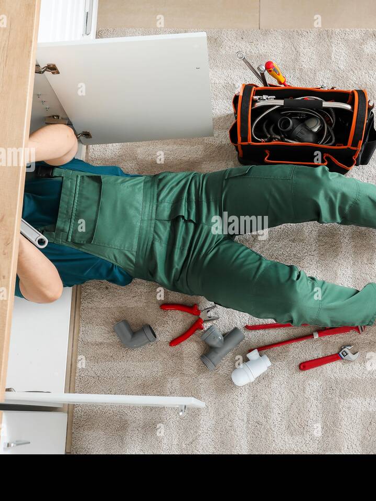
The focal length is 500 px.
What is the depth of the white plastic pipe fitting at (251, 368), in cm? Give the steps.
Edges: (234, 384), (265, 354)
Actual size across the view ≈ 14.7 cm
Size in the image = √((265 − 234)² + (384 − 354)²) = 43 px
Depth = focal length × actual size / size in the image = 500 × 14.7 / 43 = 170.9 cm
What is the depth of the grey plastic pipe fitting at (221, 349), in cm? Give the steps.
Edges: (238, 327), (203, 363)
Actual size across the view ≈ 17.4 cm
Size in the image = √((238 − 203)² + (363 − 327)²) = 50 px
Depth = focal length × actual size / size in the image = 500 × 17.4 / 50 = 174.0 cm
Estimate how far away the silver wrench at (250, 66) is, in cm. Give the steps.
Edges: (236, 52), (268, 85)
Actual size across the view ≈ 14.6 cm
Size in the image = √((268 − 236)² + (85 − 52)²) = 46 px
Depth = focal length × actual size / size in the image = 500 × 14.6 / 46 = 158.7 cm
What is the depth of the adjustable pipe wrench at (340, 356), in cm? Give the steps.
Edges: (299, 364), (358, 351)
Actual size across the view ≈ 21.1 cm
Size in the image = √((358 − 299)² + (364 − 351)²) = 60 px
Depth = focal length × actual size / size in the image = 500 × 21.1 / 60 = 175.8 cm
